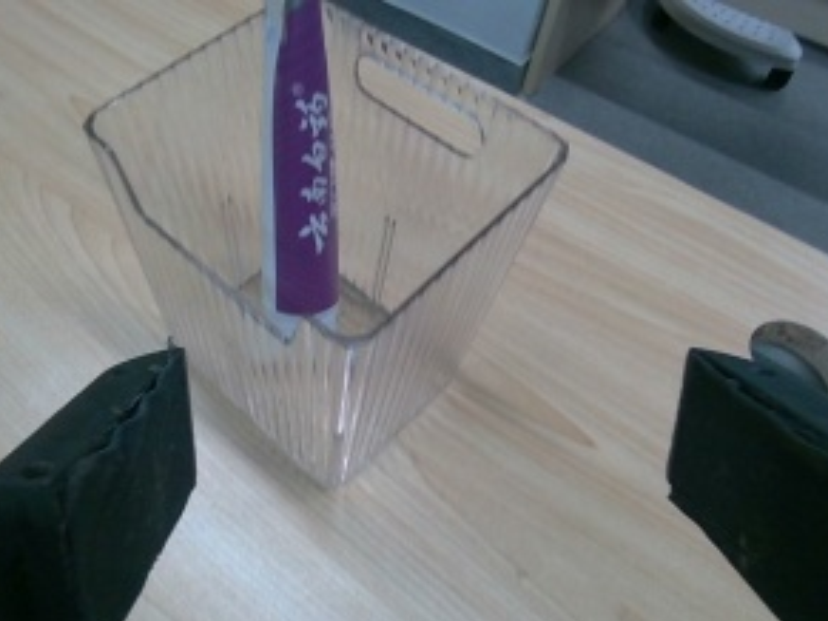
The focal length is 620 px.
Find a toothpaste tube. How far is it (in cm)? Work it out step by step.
Location: (300, 220)
Endpoints: (263, 168), (334, 168)
Size in the image = 334 - 263 = 71 px
Real size ≈ 2.3 cm
Depth = focal length × real size / size in the image = 620 × 2.3 / 71 = 20.1 cm
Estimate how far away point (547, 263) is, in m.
0.306
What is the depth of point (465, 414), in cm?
25.3
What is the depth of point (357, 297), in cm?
28.2
